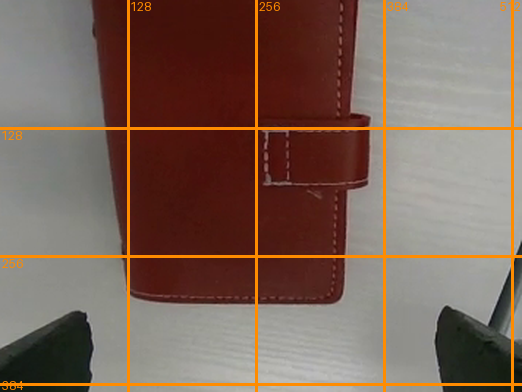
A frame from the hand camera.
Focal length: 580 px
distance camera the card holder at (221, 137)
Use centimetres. 17.2
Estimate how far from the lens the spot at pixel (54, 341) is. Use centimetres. 12.0
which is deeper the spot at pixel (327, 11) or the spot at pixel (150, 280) spot at pixel (150, 280)
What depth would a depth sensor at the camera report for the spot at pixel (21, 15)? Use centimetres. 18.5
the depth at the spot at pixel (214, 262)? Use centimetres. 18.7
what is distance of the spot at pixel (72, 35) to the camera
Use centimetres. 18.7
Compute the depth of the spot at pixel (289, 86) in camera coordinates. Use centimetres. 16.6
